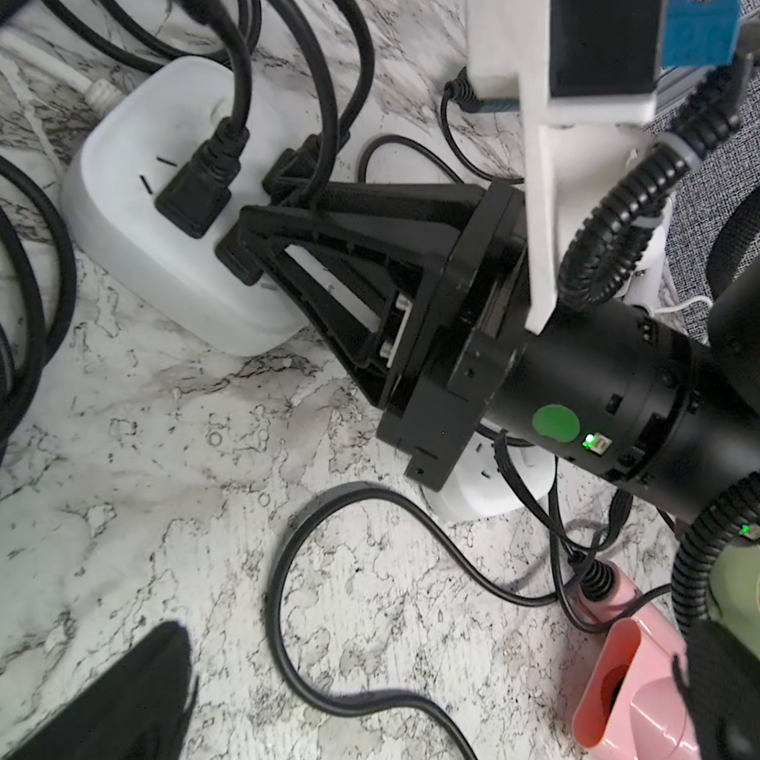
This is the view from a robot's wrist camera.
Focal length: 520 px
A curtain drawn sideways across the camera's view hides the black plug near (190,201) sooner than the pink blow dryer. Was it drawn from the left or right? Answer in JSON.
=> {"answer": "left"}
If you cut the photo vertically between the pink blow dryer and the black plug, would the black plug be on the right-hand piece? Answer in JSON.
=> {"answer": "no"}
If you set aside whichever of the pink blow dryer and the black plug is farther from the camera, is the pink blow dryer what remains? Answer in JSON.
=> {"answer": "no"}
